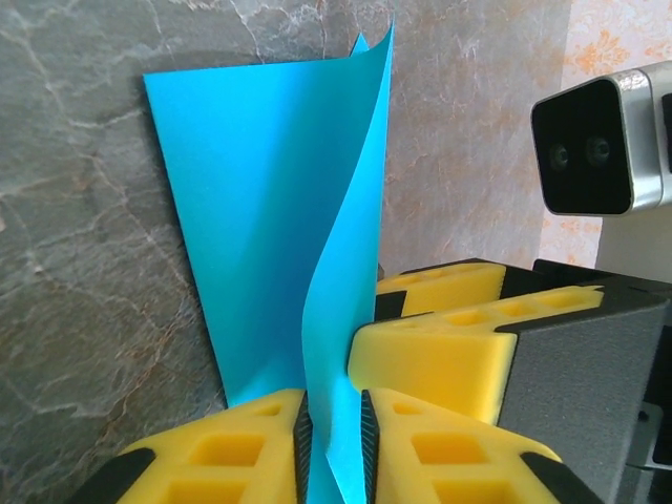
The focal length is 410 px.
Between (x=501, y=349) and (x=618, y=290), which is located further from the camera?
(x=618, y=290)

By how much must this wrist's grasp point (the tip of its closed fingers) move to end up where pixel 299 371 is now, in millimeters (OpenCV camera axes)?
(-9, -3, 17)

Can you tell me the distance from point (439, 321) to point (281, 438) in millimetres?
52

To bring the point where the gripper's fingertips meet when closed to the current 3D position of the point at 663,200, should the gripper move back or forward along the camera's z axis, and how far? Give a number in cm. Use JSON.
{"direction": "forward", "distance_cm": 2.3}

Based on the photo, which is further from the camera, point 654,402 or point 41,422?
point 654,402

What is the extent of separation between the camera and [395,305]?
13.8 cm

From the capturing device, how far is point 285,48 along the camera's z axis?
0.10m

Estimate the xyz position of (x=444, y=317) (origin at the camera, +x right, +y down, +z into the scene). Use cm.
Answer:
(2.9, 1.6, 10.5)

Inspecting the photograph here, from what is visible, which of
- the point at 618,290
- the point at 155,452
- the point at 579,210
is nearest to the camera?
the point at 155,452

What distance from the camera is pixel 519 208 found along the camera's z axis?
1.225ft

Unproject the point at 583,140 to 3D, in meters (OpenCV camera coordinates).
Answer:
(0.081, -0.036, 0.132)

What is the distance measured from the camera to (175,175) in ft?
0.25

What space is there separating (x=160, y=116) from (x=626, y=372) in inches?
4.30

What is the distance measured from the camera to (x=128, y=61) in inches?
2.70

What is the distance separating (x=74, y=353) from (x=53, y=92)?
4.1 cm

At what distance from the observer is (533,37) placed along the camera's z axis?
32.0 centimetres

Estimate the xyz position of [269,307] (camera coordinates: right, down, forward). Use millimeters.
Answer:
(-15, 13, 99)

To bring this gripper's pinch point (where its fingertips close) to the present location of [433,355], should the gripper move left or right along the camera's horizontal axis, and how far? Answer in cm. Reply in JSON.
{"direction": "right", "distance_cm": 2.2}

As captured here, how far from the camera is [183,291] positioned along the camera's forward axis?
0.278 feet

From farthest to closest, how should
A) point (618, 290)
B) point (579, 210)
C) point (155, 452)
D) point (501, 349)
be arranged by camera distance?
point (579, 210), point (618, 290), point (501, 349), point (155, 452)

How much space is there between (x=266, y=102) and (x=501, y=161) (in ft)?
0.81

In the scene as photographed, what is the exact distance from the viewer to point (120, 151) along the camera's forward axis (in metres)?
0.07

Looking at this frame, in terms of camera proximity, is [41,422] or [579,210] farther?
[579,210]

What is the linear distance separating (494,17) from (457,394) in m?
0.23

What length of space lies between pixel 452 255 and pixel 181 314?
0.576ft

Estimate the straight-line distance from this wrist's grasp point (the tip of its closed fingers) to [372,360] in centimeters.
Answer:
1.5

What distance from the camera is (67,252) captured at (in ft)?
0.21
